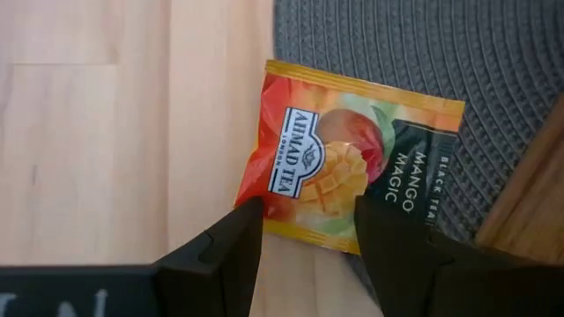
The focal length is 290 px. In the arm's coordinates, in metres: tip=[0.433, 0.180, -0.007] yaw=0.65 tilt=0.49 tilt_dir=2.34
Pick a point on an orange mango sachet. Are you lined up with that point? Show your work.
Orange mango sachet: pixel (348, 167)
Where the gripper would land: (310, 210)
Offset right in the picture ≈ 0.014 m
Offset up in the picture ≈ 0.015 m
Picture right, in the arm's axes = (cos(yaw), sin(yaw)) = (cos(0.65), sin(0.65)) = (0.796, 0.605)
Picture up, in the arm's axes = (-sin(yaw), cos(yaw)) = (-0.605, 0.796)
Move = offset right × picture right + offset up × picture up = 0.014 × (0.796, 0.605) + 0.015 × (-0.605, 0.796) = (0.002, 0.020) m
New position = tip + move = (0.433, 0.180) + (0.002, 0.020) = (0.435, 0.200) m
Distance to move = √(0.002² + 0.020²) = 0.02010 m
Lined up (within 0.02 m)? 0.02010 ≥ 0.02, so no
